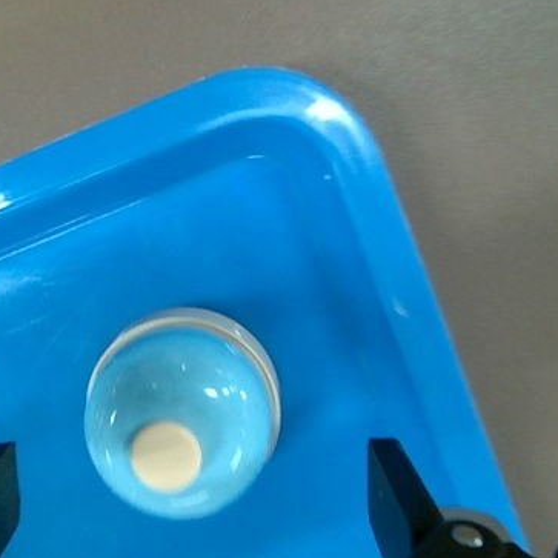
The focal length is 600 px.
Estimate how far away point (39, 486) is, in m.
0.216
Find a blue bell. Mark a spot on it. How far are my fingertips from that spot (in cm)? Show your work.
Where the fingertips would meet: at (191, 451), depth: about 16.4 cm
Blue bell: at (182, 432), depth: about 16.6 cm
Ahead = object depth - fingertip depth = 16.6 - 16.4 = 0.2 cm
Right of the fingertips: about -0.3 cm
Down from the fingertips: about -0.4 cm
Straight-line distance = sqrt(ahead^2 + right^2 + down^2) = sqrt(0.2^2 + (-0.3)^2 + (-0.4)^2) = 0.5 cm
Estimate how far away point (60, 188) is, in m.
0.171
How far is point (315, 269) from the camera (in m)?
0.200
